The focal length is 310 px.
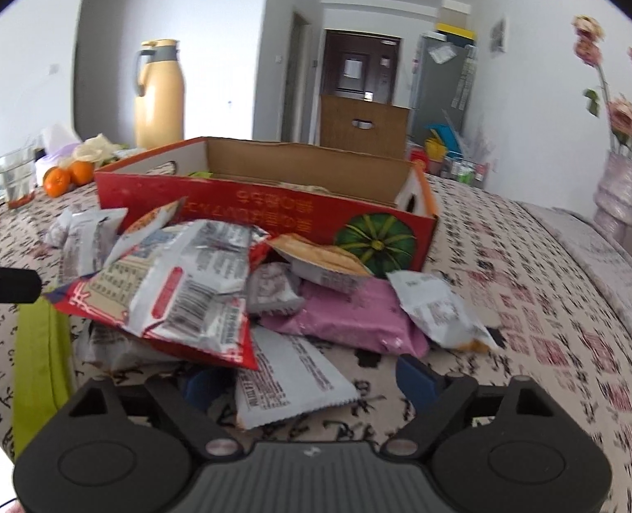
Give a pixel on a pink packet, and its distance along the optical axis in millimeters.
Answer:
(345,322), 171 millimeters

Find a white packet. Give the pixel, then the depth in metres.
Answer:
[288,379], 0.138 metres

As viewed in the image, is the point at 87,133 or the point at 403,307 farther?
the point at 87,133

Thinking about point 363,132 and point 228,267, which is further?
point 363,132

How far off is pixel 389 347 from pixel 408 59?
4.956 metres

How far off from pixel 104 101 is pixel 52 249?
3.969m

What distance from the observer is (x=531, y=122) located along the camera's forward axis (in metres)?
1.179

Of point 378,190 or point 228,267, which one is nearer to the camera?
point 228,267

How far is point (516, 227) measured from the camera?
18.12 inches

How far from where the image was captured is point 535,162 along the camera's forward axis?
112.9cm

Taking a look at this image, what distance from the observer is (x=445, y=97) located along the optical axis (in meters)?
2.549

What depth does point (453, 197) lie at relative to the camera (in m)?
0.547

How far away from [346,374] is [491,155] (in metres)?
2.126

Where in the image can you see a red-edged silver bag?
(180, 292)

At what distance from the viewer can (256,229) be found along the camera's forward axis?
0.642 feet

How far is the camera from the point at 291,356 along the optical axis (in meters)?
0.153

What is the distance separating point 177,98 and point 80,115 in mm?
3926

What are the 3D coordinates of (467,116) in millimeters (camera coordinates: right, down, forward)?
(1450, -1390, 2484)

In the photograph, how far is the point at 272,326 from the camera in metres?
0.170

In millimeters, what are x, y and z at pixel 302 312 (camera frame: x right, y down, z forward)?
(-8, 32, 173)
